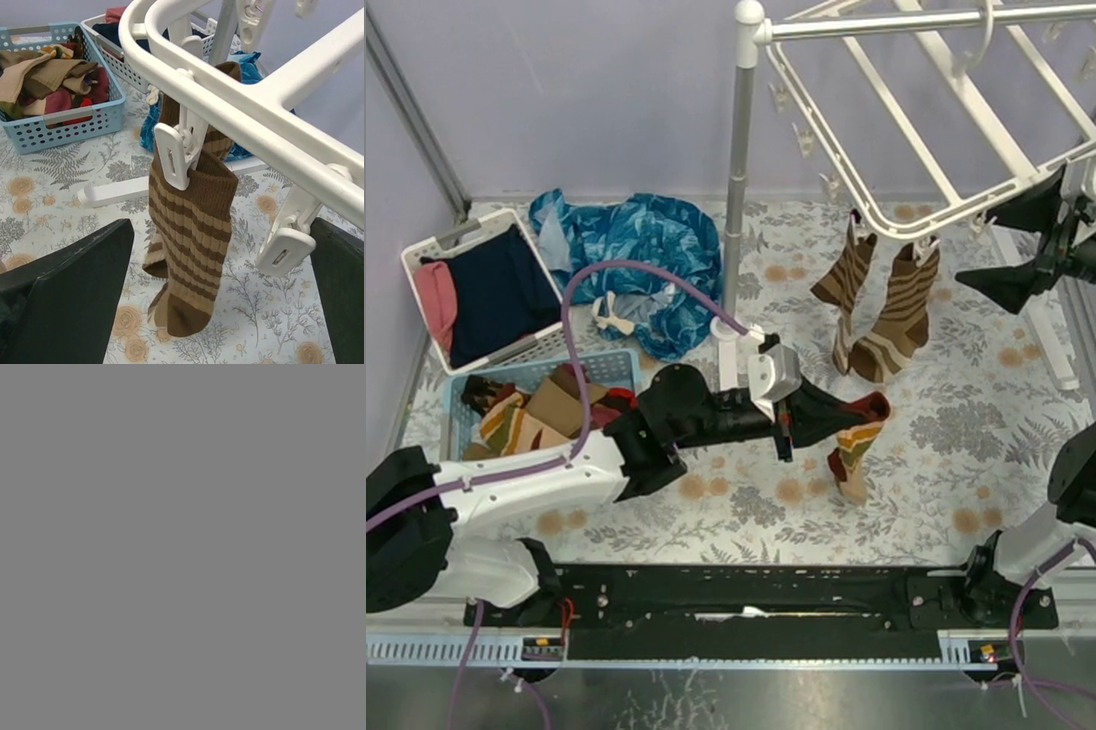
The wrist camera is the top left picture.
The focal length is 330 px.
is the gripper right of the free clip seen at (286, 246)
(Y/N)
N.
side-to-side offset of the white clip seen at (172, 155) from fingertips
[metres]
Roughly 0.024m to the left.
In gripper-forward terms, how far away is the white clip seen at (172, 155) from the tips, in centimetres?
About 3.9cm along the axis.
